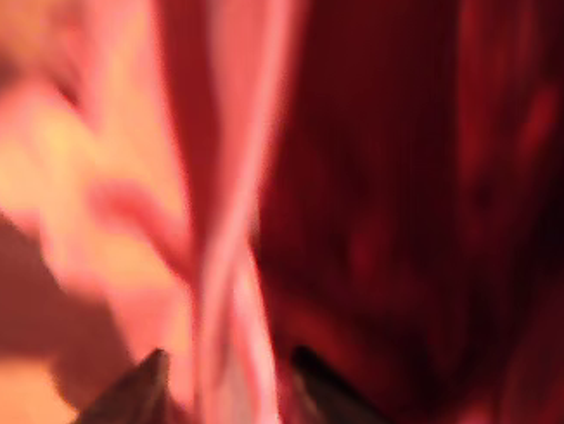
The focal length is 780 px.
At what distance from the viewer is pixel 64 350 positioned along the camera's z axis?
30.2 cm

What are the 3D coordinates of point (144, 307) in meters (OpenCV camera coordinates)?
(-0.055, 0.038, 0.310)

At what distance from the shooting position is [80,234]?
33.2 centimetres

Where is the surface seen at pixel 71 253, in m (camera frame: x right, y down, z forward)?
(-0.089, 0.018, 0.327)

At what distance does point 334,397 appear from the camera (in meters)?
0.111

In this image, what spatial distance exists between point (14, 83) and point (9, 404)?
175 mm

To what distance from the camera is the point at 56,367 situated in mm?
298

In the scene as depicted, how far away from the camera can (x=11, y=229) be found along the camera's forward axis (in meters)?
0.337

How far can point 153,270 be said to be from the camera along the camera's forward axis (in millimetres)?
319

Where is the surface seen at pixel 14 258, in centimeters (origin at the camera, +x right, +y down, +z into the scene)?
(-11.4, 2.0, 32.8)

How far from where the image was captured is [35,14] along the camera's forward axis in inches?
16.75

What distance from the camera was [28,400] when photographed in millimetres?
289

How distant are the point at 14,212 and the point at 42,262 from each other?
0.105ft

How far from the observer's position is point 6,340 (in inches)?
11.99
